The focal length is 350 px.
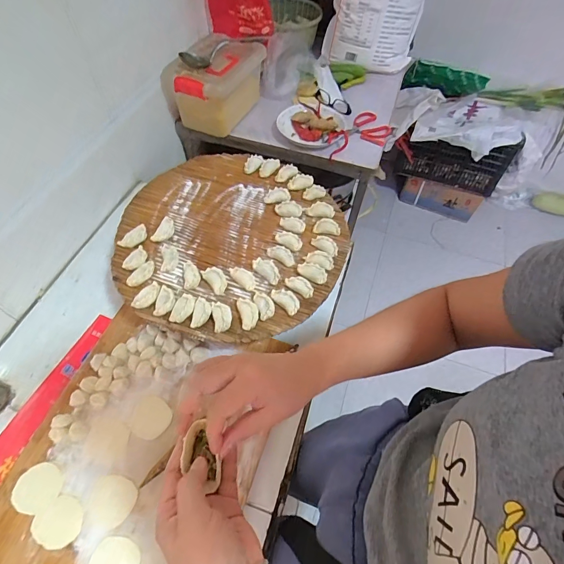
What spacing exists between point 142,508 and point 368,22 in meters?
1.41

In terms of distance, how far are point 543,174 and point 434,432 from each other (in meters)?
1.89

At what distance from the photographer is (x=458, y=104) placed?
61.38 inches

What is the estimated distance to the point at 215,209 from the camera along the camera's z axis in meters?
0.74

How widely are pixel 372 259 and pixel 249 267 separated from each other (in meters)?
1.33

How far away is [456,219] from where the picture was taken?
1901 millimetres

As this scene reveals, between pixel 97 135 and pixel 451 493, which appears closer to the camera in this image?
pixel 451 493

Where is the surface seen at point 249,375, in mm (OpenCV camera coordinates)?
(-28, 80, 294)

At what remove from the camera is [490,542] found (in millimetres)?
215

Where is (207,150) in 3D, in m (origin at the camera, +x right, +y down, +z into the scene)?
(-0.246, -0.434, 1.143)

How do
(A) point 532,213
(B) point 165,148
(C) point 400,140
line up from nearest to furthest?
(B) point 165,148 < (C) point 400,140 < (A) point 532,213

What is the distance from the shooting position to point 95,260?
82.6 centimetres

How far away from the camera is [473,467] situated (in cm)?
24.7

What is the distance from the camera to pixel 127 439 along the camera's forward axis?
1.903ft

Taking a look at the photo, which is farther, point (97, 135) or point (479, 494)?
point (97, 135)

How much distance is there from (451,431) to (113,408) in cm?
54.5

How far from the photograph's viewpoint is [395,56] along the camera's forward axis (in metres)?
1.21

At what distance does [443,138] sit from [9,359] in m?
1.65

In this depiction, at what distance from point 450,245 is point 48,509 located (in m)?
1.90

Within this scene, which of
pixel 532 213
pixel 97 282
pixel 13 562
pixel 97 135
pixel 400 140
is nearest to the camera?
pixel 13 562

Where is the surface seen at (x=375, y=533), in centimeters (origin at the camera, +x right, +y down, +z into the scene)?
(9.0, 24.2, 33.2)

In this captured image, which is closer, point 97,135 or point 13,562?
point 13,562

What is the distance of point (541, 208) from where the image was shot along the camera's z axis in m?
1.94
